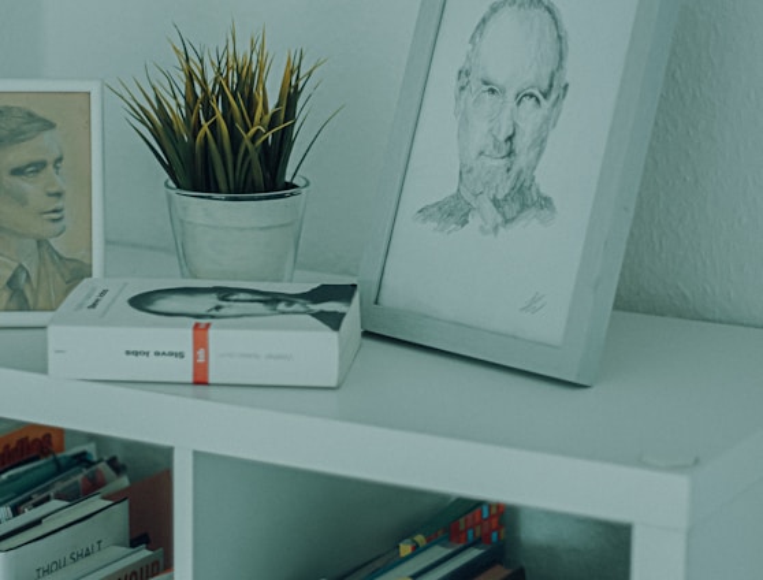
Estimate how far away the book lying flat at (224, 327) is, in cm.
137.7
